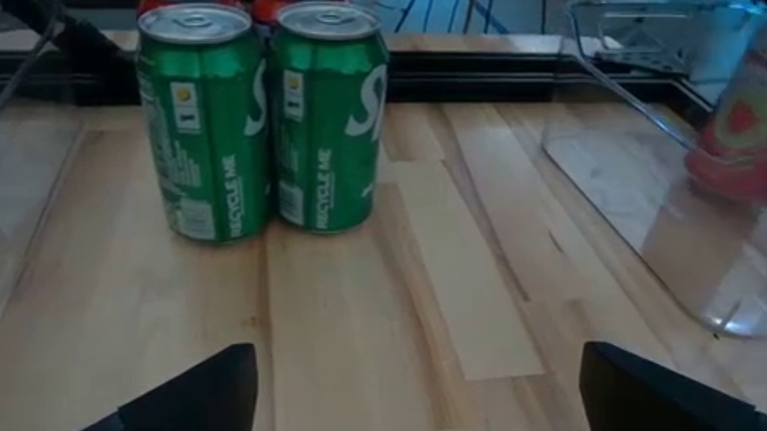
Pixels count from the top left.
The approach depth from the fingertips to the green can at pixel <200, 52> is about 17.8 centimetres.
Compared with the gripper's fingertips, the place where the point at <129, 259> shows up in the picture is higher.
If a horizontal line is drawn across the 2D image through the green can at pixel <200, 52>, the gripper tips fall below it.
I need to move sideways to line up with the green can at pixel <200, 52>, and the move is 8.3 centimetres to the left.
